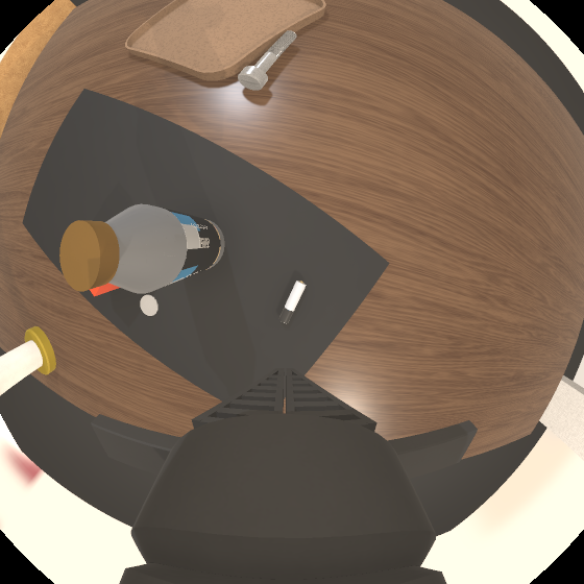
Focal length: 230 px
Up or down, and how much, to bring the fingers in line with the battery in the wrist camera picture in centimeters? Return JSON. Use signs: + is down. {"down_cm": -0.4}
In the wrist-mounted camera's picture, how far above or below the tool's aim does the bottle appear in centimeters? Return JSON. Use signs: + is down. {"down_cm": -5.9}
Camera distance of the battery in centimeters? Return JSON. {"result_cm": 22.9}
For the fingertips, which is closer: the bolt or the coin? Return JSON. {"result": "coin"}
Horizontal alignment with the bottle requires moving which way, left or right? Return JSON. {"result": "left"}
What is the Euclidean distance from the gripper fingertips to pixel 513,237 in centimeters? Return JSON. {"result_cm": 38.0}
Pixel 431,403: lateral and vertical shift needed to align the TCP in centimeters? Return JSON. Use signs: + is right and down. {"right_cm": 21.6, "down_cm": 16.0}
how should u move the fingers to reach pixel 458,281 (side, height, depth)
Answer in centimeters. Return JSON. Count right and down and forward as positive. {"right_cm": 21.5, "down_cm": -2.5, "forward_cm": 14.6}
